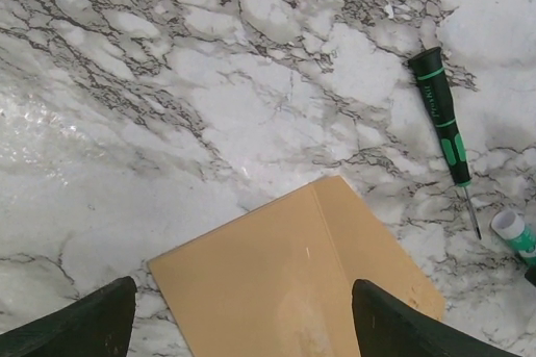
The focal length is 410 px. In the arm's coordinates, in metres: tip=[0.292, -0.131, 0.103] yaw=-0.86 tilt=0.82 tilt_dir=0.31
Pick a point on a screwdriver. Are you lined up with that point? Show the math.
Screwdriver: pixel (428, 68)
Where the gripper would land if it went straight down: (187, 251)
Error right in the image ≈ 0.154 m
Error up in the image ≈ 0.111 m
Image right, in the arm's axes = (cos(yaw), sin(yaw)) = (cos(-0.86), sin(-0.86)) = (0.652, -0.758)
Image up, in the arm's axes = (-sin(yaw), cos(yaw)) = (0.758, 0.652)
Move = error right · image right + error up · image up = 0.154 · (0.652, -0.758) + 0.111 · (0.758, 0.652) = (0.185, -0.044) m
New position = tip + move = (0.292, -0.131) + (0.185, -0.044) = (0.477, -0.175) m
Distance to move = √(0.185² + (-0.044)²) = 0.190 m
Lined up (within 0.02 m)? 0.190 ≥ 0.02, so no
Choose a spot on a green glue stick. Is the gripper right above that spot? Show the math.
Green glue stick: pixel (509, 224)
Where the gripper would land if it went straight down: (187, 251)
Error right in the image ≈ 0.248 m
Error up in the image ≈ 0.007 m
Image right, in the arm's axes = (cos(yaw), sin(yaw)) = (cos(-0.86), sin(-0.86)) = (0.652, -0.758)
Image up, in the arm's axes = (-sin(yaw), cos(yaw)) = (0.758, 0.652)
Move = error right · image right + error up · image up = 0.248 · (0.652, -0.758) + 0.007 · (0.758, 0.652) = (0.167, -0.183) m
New position = tip + move = (0.292, -0.131) + (0.167, -0.183) = (0.459, -0.314) m
Distance to move = √(0.167² + (-0.183)²) = 0.248 m
Lined up (within 0.02 m)? 0.248 ≥ 0.02, so no
